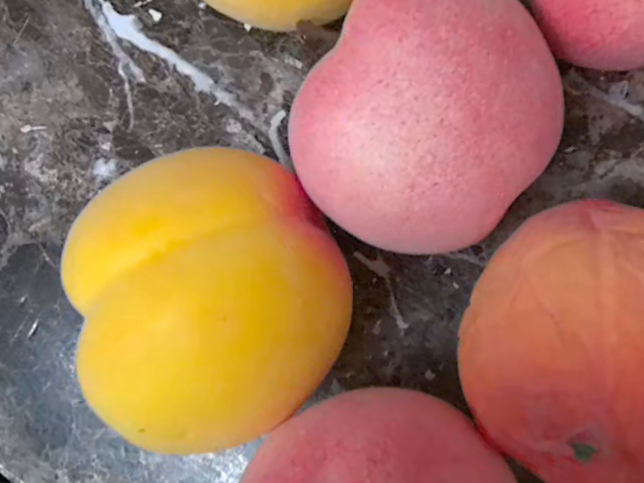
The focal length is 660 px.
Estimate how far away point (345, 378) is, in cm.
23.4
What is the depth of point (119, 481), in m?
0.234
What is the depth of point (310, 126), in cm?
18.3
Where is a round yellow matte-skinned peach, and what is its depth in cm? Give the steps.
Location: (203, 264)
Edge pixels: (85, 319), (348, 276)
Span in pixels = √((348 - 85)² + (319 - 276)²) = 266 px
Actual span ≈ 7.0 cm
Depth = focal length × actual span / span in pixels = 660 × 7.0 / 266 = 17.4 cm
